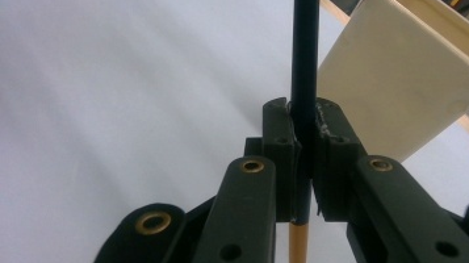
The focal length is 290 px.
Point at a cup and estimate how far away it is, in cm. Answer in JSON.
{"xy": [406, 72], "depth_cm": 15.1}
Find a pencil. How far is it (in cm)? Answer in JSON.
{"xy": [305, 53], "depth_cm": 9.5}
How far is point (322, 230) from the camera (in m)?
0.177
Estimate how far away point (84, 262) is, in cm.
11.9
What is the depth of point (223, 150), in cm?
18.4
